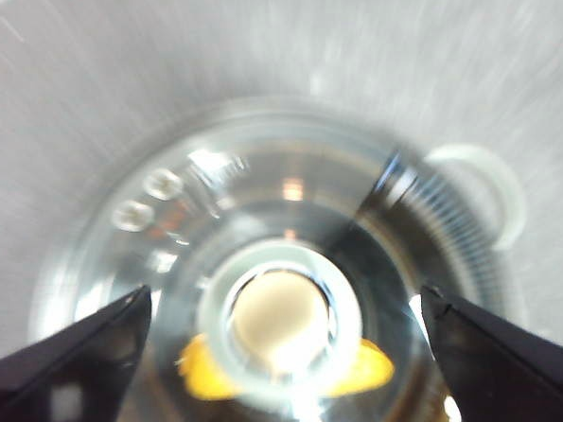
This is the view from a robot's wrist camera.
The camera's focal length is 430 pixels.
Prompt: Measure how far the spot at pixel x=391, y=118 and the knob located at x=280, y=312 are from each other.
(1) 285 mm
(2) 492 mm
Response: 1

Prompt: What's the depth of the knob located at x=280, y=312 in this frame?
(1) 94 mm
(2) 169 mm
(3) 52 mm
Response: 2

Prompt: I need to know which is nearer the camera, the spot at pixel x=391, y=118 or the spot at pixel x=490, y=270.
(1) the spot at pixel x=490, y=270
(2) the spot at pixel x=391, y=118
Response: 1

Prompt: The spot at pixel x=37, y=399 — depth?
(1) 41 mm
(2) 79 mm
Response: 2

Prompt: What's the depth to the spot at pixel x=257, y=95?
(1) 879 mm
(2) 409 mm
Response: 2

